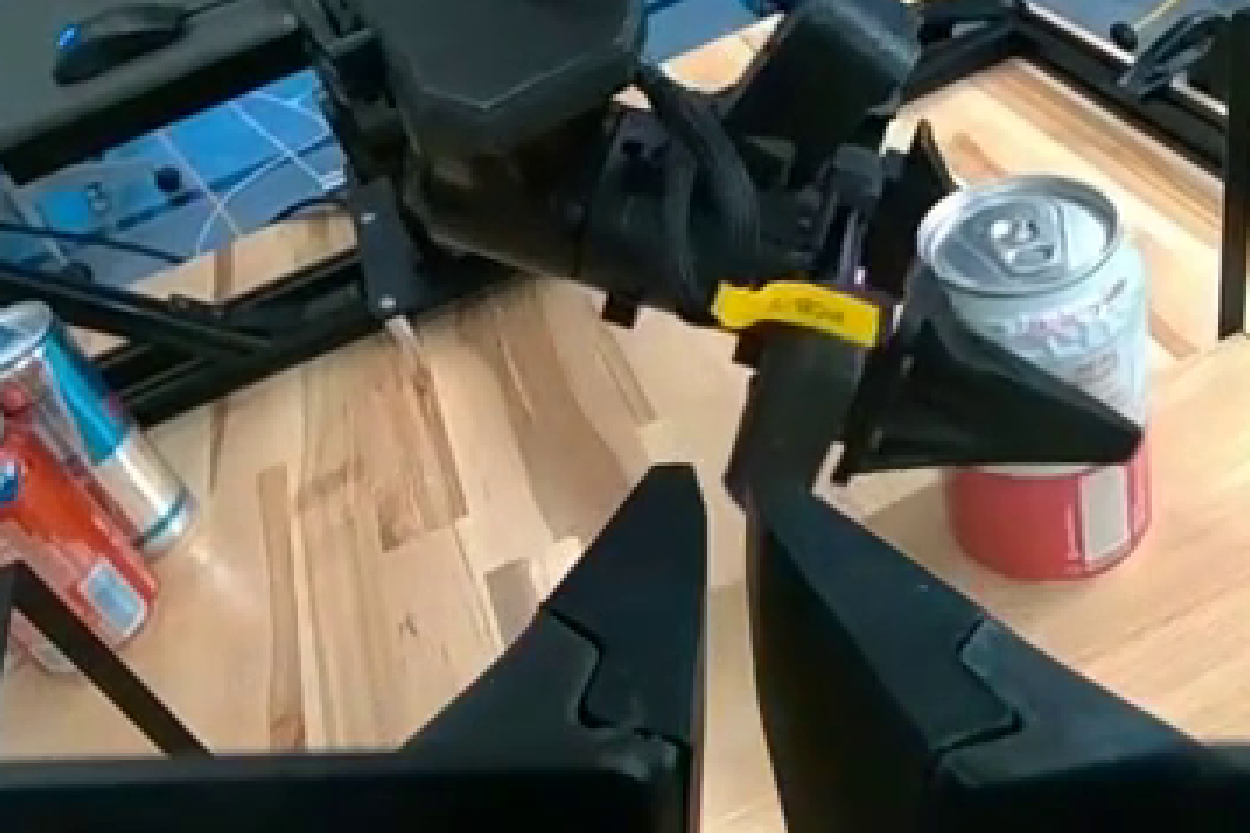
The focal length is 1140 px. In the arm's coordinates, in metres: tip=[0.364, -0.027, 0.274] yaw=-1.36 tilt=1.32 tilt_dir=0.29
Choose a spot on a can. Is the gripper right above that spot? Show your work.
Can: at (1076, 327)
Spot straight below the gripper: below the picture
Error right in the picture ≈ 0.071 m
Error up in the picture ≈ 0.165 m
Picture right, in the arm's axes = (cos(yaw), sin(yaw)) = (cos(-1.36), sin(-1.36)) = (0.209, -0.978)
Picture up, in the arm's axes = (-sin(yaw), cos(yaw)) = (0.978, 0.209)
Move = error right × picture right + error up × picture up = 0.071 × (0.209, -0.978) + 0.165 × (0.978, 0.209) = (0.176, -0.035) m
New position = tip + move = (0.364, -0.027) + (0.176, -0.035) = (0.540, -0.062) m
Distance to move = √(0.176² + (-0.035)²) = 0.179 m
Lined up (within 0.02 m)? 0.179 ≥ 0.02, so no
